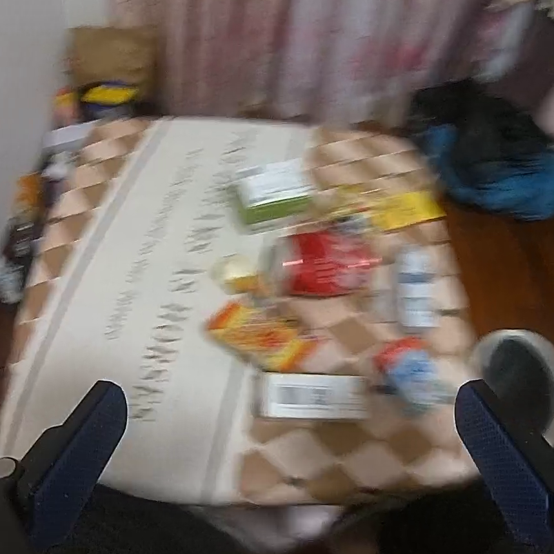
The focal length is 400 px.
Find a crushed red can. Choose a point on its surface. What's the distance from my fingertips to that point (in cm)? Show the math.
Where the fingertips would meet: at (289, 369), depth: about 13.1 cm
Crushed red can: at (324, 262), depth: about 43.7 cm
Ahead = object depth - fingertip depth = 43.7 - 13.1 = 30.6 cm
Right of the fingertips: about 3.9 cm
Down from the fingertips: about -4.0 cm
Straight-line distance = sqrt(ahead^2 + right^2 + down^2) = sqrt(30.6^2 + 3.9^2 + (-4.0)^2) = 31.1 cm
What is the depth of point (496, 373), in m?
0.787
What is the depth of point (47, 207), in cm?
90.5
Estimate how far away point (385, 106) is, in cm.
139.3
